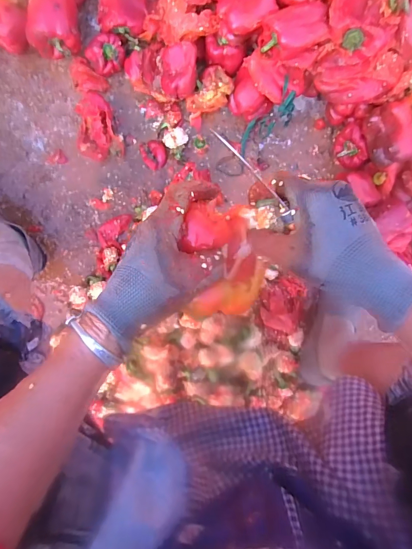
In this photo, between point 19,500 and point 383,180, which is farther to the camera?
point 383,180

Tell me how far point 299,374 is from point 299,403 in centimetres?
5.7

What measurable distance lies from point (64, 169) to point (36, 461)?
0.58m

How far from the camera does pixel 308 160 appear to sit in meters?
0.74

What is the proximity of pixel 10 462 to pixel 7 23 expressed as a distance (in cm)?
72.5

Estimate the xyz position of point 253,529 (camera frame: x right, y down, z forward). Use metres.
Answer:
(0.044, 0.237, 0.348)

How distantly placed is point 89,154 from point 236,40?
1.120 feet

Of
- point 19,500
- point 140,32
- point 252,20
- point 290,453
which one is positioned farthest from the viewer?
point 140,32

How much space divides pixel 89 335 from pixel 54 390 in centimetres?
4.3

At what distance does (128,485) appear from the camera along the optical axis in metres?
0.34

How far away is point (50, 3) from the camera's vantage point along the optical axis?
1.913 feet

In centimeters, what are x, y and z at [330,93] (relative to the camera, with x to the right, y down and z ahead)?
(22.8, -33.2, 65.2)

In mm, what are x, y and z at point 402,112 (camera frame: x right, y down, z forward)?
(334, -277, 614)

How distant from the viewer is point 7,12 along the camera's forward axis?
613 mm

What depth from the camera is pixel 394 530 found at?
1.119 ft

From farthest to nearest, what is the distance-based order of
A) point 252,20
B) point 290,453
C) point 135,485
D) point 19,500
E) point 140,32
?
point 140,32, point 252,20, point 290,453, point 135,485, point 19,500

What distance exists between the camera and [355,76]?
2.068ft

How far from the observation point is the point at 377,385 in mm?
482

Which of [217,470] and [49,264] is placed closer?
[217,470]

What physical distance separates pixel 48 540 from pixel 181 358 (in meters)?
0.38

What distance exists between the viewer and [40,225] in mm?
689

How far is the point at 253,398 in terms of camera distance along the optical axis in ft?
2.25

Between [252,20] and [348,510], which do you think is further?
[252,20]
